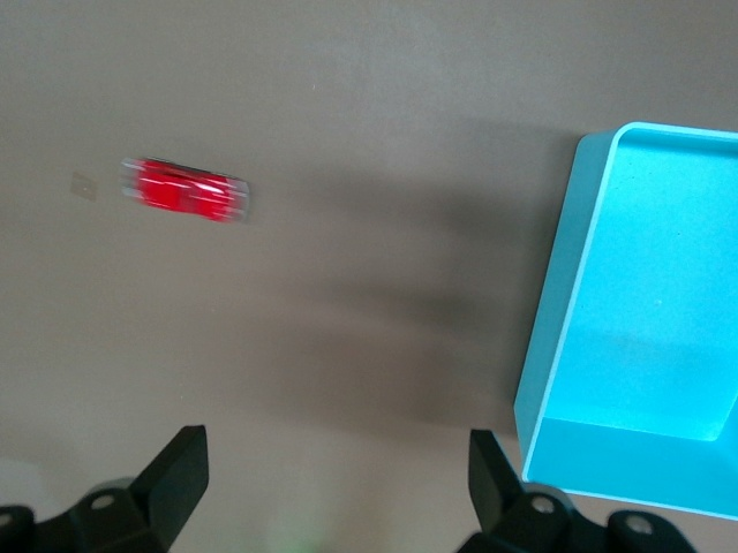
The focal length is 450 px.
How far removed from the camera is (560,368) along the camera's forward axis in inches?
18.77

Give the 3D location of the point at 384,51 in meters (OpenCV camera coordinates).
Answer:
(0.011, -0.202, 0.394)

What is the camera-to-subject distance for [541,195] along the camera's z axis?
420 millimetres

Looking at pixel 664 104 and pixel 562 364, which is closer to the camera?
pixel 664 104

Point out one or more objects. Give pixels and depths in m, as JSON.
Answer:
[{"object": "box", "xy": [646, 334], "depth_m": 0.454}]

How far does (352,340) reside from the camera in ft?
1.613

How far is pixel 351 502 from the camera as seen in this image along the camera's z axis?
56.9 centimetres

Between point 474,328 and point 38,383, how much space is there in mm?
543

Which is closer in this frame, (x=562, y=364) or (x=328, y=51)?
(x=328, y=51)

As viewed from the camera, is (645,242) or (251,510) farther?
(251,510)

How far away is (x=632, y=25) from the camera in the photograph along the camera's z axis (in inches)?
14.50

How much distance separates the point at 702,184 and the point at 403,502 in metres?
0.480

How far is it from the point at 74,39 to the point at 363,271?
13.89 inches

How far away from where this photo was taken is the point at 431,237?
1.459 ft

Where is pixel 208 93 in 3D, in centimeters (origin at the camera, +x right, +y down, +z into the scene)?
(-15.6, -17.6, 42.2)

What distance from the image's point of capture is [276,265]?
0.472 m

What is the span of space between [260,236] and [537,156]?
0.929ft

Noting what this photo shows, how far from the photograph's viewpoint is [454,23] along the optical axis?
38.1 centimetres
